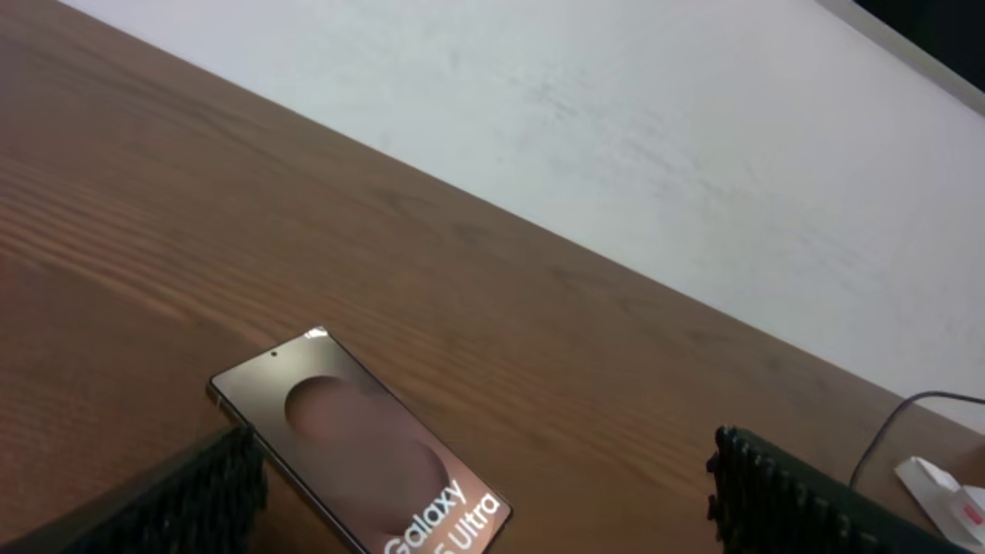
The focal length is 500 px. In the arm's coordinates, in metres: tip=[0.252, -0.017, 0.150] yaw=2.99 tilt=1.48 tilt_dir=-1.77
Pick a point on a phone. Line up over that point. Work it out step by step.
Phone: at (405, 502)
Spot straight below the gripper: below the image
Gap right in the image ≈ 0.029 m
Gap up in the image ≈ 0.089 m
Image right, in the arm's axes = (cos(yaw), sin(yaw)) = (cos(2.99), sin(2.99)) = (-0.989, 0.151)
Image up, in the arm's axes = (-sin(yaw), cos(yaw)) = (-0.151, -0.989)
Move = gap right · image right + gap up · image up = 0.029 · (-0.989, 0.151) + 0.089 · (-0.151, -0.989) = (-0.042, -0.084) m
New position = tip + move = (0.252, -0.017) + (-0.042, -0.084) = (0.210, -0.101) m
Distance to move = √((-0.042)² + (-0.084)²) = 0.094 m
Lined up before the move (within 0.02 m)? 0.094 ≥ 0.02, so no
